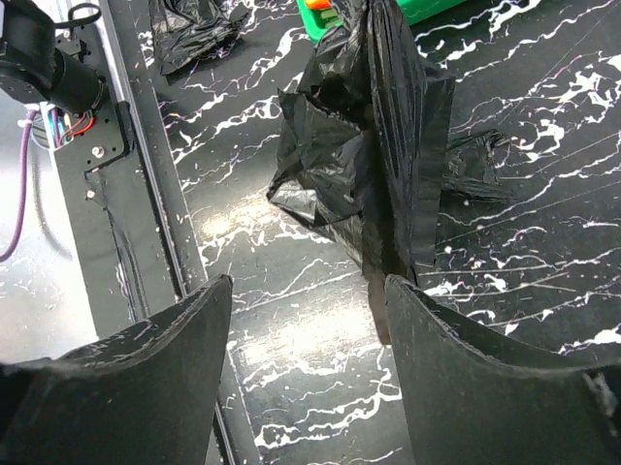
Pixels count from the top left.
<question>what is distance between the spot at pixel (x=411, y=365) and the spot at pixel (x=393, y=311)
(in cm)</question>
<answer>Roughly 2.7 cm.</answer>
<question>What's the camera depth reading for the spot at pixel (x=227, y=429)? (in cm)</question>
<answer>Around 42.5 cm.</answer>
<question>Which of these two is further from the camera: the spot at pixel (x=419, y=101), the spot at pixel (x=81, y=257)?</question>
<answer>That's the spot at pixel (x=81, y=257).</answer>
<question>farther from camera: the spot at pixel (x=393, y=311) or the spot at pixel (x=521, y=358)?</question>
<answer>My answer is the spot at pixel (x=393, y=311).</answer>
<question>Determine the distance from the spot at pixel (x=81, y=257) to the spot at pixel (x=244, y=38). (in cm)</question>
<answer>Roughly 33.8 cm.</answer>
